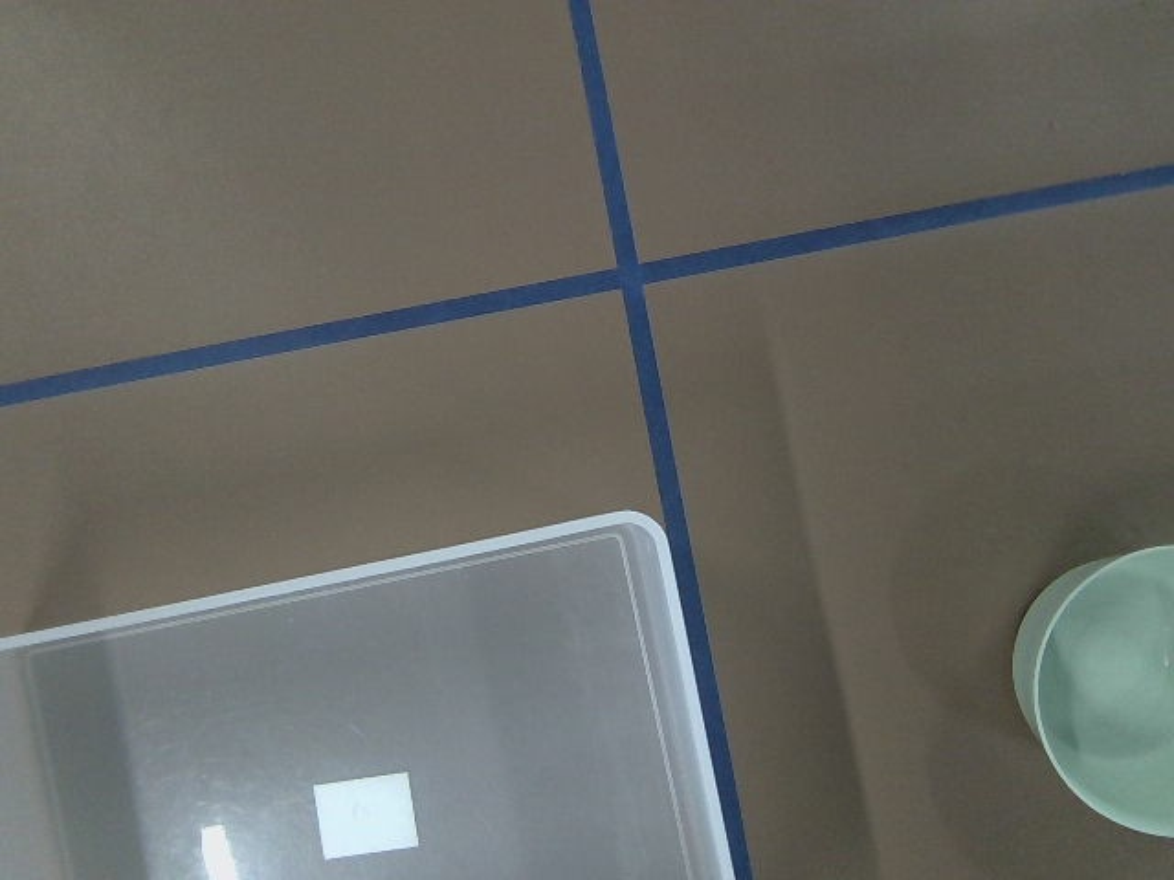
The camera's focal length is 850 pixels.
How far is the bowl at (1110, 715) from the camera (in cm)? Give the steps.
Physical size: about 11.2 cm
Edges: (1093, 561), (1093, 811)
Size in pixels = 811 - 561 = 250 px
Distance = focal length * physical size / size in pixels = 850 * 11.2 / 250 = 38.1 cm
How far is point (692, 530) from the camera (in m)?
0.396
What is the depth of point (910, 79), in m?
0.397
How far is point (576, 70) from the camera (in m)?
0.401
